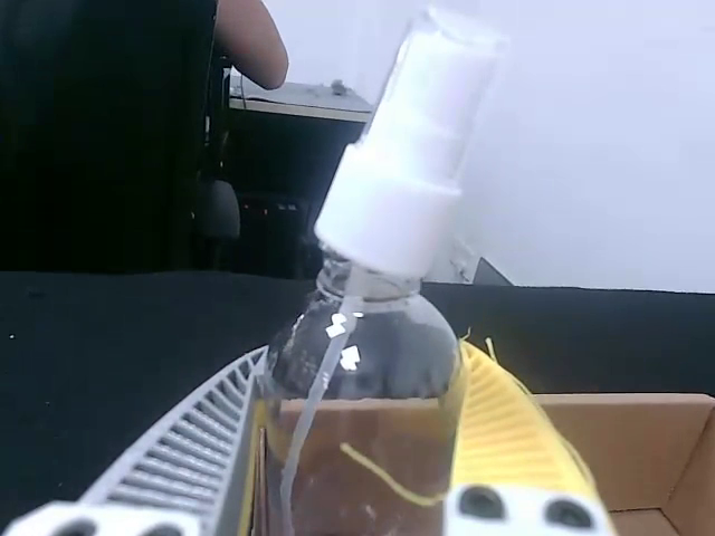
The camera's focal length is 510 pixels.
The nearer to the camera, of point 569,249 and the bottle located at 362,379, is the bottle located at 362,379.
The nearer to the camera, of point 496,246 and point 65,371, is point 65,371.
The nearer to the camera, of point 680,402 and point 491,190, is point 680,402.
